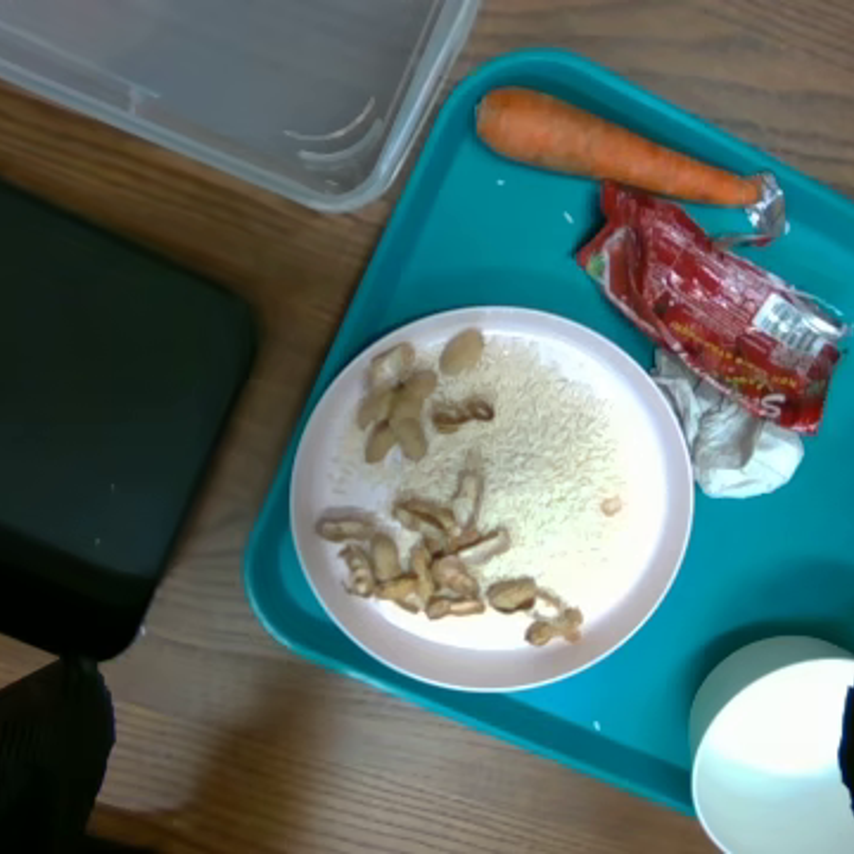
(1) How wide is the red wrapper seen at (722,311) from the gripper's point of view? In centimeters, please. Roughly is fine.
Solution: 5 centimeters
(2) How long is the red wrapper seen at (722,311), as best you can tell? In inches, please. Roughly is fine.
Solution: 5 inches
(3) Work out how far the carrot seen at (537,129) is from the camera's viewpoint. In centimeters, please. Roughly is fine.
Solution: 32 centimeters
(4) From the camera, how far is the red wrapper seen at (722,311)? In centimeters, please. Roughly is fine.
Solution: 35 centimeters
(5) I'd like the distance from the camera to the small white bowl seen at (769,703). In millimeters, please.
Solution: 393 millimeters
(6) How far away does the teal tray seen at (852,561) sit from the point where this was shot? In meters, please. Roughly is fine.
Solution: 0.39 meters
